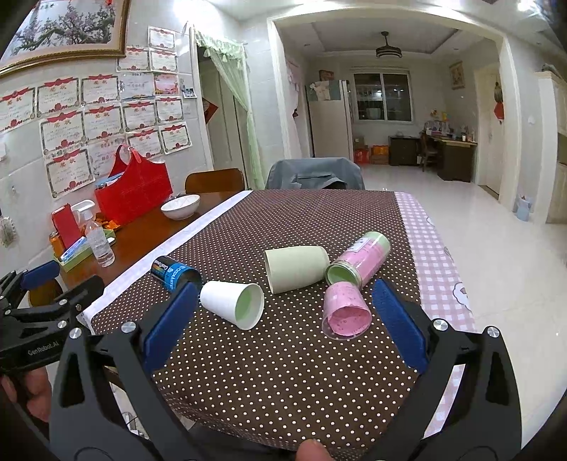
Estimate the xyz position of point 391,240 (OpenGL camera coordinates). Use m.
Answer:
(0.259, -0.050, -0.481)

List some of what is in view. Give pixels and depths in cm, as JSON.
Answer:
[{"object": "pale green cup", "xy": [296, 268], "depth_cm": 35.2}, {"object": "white paper cup", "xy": [232, 303], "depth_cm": 28.2}, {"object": "pink-and-green canister", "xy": [358, 257], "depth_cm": 34.0}, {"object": "pink cup", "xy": [346, 311], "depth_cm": 26.7}, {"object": "black-and-blue can", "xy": [175, 275], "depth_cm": 35.6}]

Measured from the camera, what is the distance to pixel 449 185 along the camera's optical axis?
277.8cm

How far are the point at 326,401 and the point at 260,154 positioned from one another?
2593 millimetres

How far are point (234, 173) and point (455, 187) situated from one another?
3.44 meters

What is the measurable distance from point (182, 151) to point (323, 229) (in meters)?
1.32

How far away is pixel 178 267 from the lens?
37.2 centimetres

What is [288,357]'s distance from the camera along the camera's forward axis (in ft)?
0.84

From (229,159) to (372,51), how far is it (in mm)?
3987

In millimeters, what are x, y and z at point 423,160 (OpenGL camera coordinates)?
(2841, 1208, -3691)

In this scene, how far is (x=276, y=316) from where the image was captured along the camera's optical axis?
1.083 feet

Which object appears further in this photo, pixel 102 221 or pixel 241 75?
pixel 241 75

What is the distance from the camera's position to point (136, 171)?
2.871ft

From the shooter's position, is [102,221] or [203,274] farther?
[102,221]

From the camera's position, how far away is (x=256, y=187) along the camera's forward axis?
2737mm

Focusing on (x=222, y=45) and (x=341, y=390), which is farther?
(x=222, y=45)

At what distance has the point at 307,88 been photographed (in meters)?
3.46

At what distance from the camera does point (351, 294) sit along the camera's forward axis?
10.81 inches
